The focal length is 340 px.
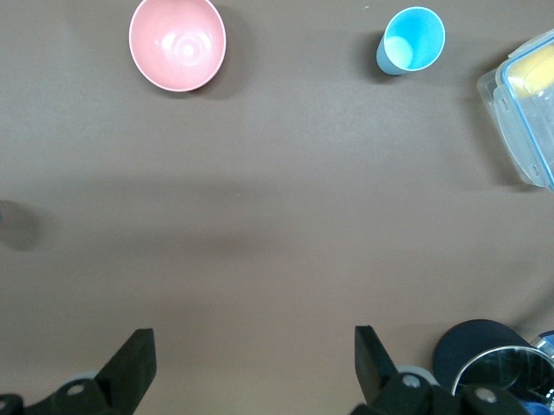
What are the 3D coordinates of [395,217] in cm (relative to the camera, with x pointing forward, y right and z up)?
(54.5, 19.1, -1.6)

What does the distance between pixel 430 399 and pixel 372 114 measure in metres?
0.475

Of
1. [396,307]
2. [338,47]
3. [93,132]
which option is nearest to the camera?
[338,47]

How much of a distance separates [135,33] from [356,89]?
0.324m

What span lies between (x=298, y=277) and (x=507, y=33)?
0.484 meters

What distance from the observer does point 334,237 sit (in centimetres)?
55.5

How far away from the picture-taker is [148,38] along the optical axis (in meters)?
0.480

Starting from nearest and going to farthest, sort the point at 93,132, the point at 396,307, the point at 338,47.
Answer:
the point at 338,47 < the point at 93,132 < the point at 396,307

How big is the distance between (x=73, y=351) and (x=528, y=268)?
0.803 metres

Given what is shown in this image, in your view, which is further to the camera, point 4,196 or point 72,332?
point 72,332

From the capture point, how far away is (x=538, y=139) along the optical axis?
0.458 m

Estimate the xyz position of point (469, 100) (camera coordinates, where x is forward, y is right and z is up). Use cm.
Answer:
(50.8, 29.0, 16.2)

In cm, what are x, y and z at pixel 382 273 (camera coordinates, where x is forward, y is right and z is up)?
(56.4, 17.5, -11.0)

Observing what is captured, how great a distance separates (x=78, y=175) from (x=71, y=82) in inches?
5.69

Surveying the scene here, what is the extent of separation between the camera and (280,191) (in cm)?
54.4

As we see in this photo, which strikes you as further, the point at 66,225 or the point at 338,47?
the point at 66,225

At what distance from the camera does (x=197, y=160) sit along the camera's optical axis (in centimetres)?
53.9

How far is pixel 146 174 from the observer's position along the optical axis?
0.546 meters

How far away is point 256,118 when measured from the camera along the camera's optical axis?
52.4 cm

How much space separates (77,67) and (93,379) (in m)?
0.548

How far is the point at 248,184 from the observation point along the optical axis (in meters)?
0.543

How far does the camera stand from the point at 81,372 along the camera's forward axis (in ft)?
2.035

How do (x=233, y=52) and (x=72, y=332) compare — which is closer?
(x=233, y=52)
